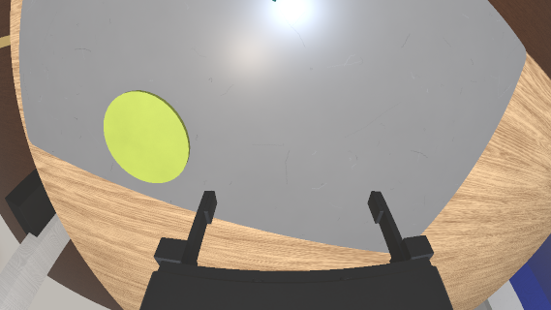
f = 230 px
Question: How far is the coaster at (146, 137) from where the picture was taken? (Unit: inches) Roughly is fine. Number only.
Answer: 8

Question: Depth to point (321, 165), please. (Unit: inches) Roughly is fine. Number only.
Answer: 8

Question: Camera distance of point (44, 75)? (Unit: inches) Roughly is fine. Number only.
Answer: 6

Question: Quick one: depth of point (113, 214)? (Unit: inches) Roughly is fine. Number only.
Answer: 10

